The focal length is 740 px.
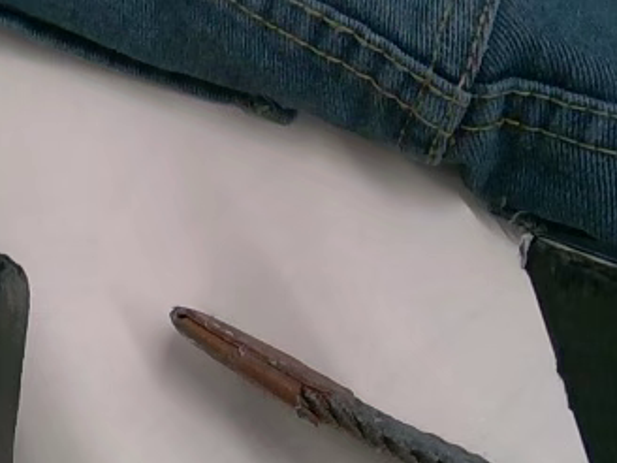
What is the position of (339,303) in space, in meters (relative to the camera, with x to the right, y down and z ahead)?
(0.006, 0.016, 0.164)

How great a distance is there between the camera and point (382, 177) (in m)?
0.18

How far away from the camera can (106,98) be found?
0.604 ft

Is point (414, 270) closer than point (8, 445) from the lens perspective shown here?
No

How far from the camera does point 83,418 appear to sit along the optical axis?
14.1 centimetres

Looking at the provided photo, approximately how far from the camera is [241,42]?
169 mm

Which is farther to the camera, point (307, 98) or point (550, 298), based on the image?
point (307, 98)

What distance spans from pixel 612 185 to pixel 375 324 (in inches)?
2.32

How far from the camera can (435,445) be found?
0.433 ft

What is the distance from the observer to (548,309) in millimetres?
97

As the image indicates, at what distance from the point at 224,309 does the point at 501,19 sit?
0.288 feet

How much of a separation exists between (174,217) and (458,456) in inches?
3.17

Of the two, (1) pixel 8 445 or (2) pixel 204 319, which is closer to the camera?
(1) pixel 8 445

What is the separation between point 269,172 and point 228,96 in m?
0.02

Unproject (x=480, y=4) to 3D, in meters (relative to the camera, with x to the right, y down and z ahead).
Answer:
(0.037, -0.050, 0.167)

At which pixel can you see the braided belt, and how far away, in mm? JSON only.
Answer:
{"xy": [405, 435], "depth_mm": 130}

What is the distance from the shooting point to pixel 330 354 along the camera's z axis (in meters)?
0.16

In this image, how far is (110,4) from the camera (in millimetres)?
173
